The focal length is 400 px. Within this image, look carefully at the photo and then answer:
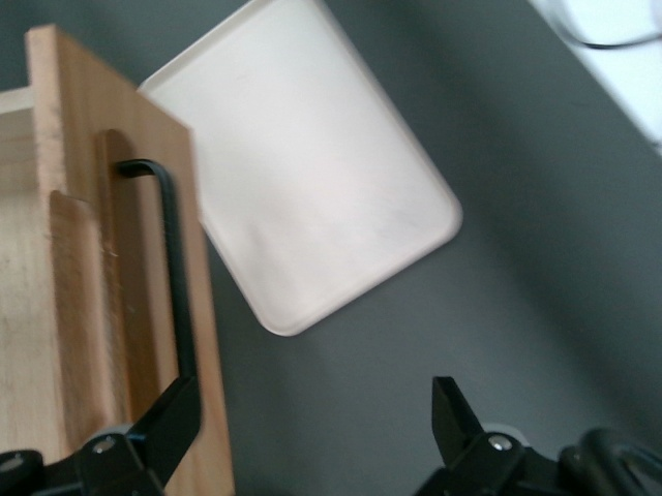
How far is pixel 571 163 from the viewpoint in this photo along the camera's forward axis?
450 mm

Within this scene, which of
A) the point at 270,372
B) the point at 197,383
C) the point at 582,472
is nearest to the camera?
the point at 582,472

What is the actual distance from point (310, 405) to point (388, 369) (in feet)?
0.348

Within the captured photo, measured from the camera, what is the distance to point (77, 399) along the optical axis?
0.166 metres

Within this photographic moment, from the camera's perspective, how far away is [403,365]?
472 millimetres

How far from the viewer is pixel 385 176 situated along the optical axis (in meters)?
0.485

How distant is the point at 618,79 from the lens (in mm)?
447

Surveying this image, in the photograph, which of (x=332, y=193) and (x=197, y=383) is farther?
(x=332, y=193)

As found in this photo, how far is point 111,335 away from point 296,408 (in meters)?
0.350

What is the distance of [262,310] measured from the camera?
0.502 metres

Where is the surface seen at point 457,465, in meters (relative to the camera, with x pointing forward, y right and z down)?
(0.085, 0.026, 0.047)

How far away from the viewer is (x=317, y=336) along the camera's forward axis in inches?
19.32

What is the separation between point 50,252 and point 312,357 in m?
0.360

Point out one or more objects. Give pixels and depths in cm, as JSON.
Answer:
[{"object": "handle", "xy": [174, 273], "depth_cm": 21.5}, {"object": "tray", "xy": [305, 171], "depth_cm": 50.0}]

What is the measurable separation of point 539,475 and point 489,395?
400 millimetres

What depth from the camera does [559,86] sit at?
1.497 ft

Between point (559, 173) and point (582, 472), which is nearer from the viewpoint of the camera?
point (582, 472)

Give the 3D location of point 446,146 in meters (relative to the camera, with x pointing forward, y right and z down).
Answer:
(0.474, 0.132, -0.122)
